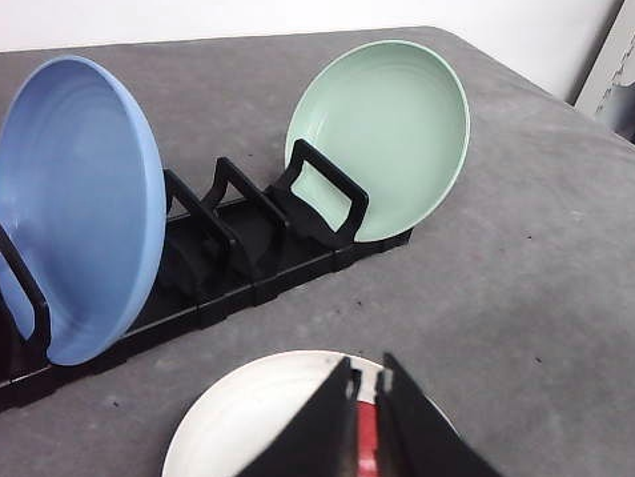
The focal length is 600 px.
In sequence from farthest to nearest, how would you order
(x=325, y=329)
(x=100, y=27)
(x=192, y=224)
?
1. (x=100, y=27)
2. (x=192, y=224)
3. (x=325, y=329)

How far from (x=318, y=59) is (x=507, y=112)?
30.8 centimetres

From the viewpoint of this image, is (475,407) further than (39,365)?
Yes

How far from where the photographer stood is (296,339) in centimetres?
50.1

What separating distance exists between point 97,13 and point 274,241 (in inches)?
18.85

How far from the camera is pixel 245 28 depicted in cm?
95.5

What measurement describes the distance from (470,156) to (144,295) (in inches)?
21.39

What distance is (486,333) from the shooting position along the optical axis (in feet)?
1.787

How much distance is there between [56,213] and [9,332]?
93mm

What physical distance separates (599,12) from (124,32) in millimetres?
1337

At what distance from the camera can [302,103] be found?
623 mm

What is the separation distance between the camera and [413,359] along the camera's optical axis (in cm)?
50.6

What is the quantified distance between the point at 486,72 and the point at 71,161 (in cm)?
78.8

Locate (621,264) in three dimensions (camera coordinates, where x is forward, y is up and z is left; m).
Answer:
(0.670, -0.030, -0.347)

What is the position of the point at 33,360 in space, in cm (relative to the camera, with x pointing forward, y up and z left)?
(40.6, -7.8, 18.0)

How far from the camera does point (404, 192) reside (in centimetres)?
57.1

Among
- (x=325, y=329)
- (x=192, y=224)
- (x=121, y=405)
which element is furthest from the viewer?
(x=192, y=224)

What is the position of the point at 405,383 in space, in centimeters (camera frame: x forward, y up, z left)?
(11.1, -2.7, -1.6)

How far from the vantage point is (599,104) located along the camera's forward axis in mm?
1836

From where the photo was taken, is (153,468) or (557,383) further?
(557,383)

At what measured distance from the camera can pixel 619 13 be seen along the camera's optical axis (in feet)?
5.427

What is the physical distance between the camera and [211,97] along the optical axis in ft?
2.540

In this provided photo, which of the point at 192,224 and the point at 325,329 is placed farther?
the point at 192,224
